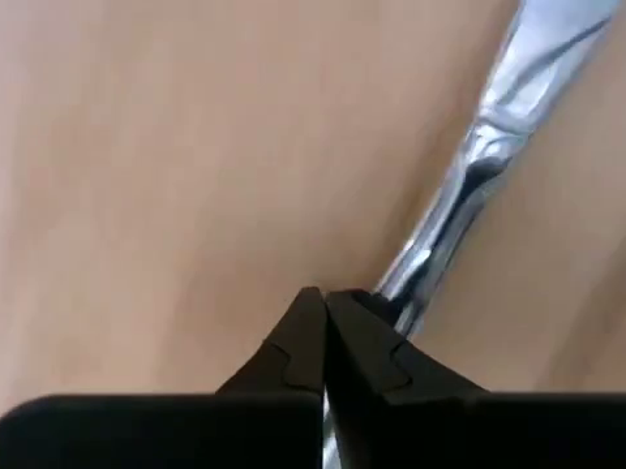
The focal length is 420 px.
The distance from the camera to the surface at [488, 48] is 3.9 in.
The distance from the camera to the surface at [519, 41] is 3.8 in.
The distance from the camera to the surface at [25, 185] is 4.9 in.
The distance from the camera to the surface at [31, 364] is 5.2 in.
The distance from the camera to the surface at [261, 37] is 4.3 in.
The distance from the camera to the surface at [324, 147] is 4.3 in.
